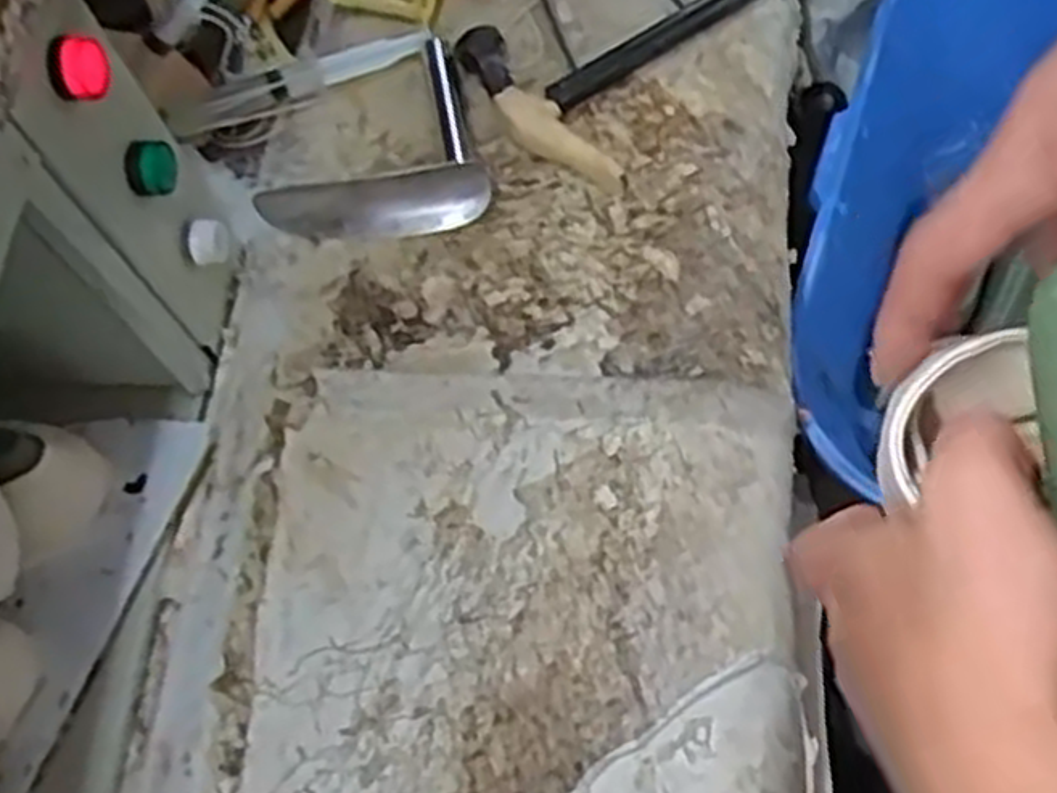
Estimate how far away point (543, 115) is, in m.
0.715
